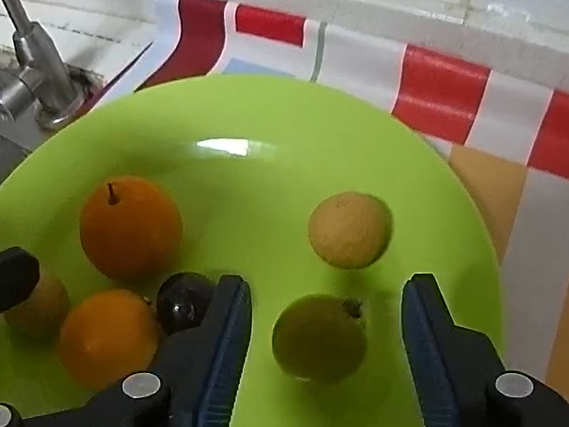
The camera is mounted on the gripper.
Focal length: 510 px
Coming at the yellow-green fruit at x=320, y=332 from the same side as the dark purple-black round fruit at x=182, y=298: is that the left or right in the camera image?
left
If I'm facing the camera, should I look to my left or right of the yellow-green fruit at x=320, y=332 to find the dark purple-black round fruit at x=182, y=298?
right
